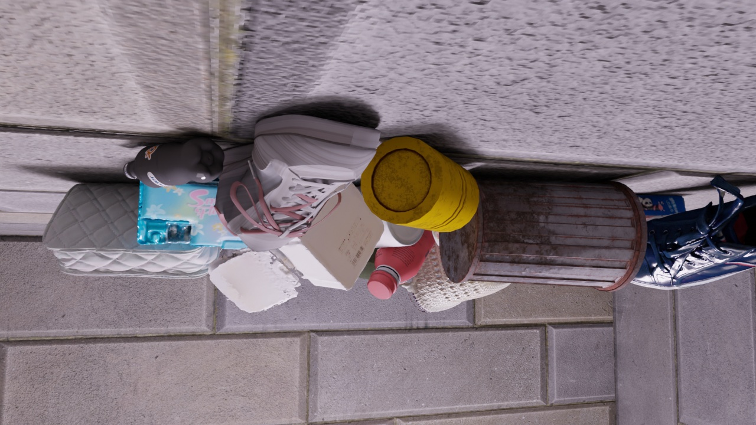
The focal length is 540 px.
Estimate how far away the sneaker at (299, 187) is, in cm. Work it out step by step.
Opposite edges: (248, 248), (371, 128)
Actual span across the view ≈ 13.8 cm
Span in pixels = √((371 - 248)² + (248 - 128)²) = 172 px
Distance = focal length · actual span / span in pixels = 540 · 13.8 / 172 = 43.3 cm
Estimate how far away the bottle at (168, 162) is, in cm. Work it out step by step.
Opposite edges: (123, 168), (224, 158)
Actual span across the view ≈ 8.4 cm
Span in pixels = √((224 - 123)² + (168 - 158)²) = 101 px
Distance = focal length · actual span / span in pixels = 540 · 8.4 / 101 = 44.9 cm
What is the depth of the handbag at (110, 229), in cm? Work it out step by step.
Opposite edges: (43, 243), (219, 249)
Actual span across the view ≈ 21.9 cm
Span in pixels = √((219 - 43)² + (249 - 243)²) = 176 px
Distance = focal length · actual span / span in pixels = 540 · 21.9 / 176 = 67.2 cm
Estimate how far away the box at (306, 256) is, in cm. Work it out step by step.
Opposite edges: (231, 302), (379, 219)
Actual span across the view ≈ 17.5 cm
Span in pixels = √((379 - 231)² + (302 - 219)²) = 170 px
Distance = focal length · actual span / span in pixels = 540 · 17.5 / 170 = 55.6 cm
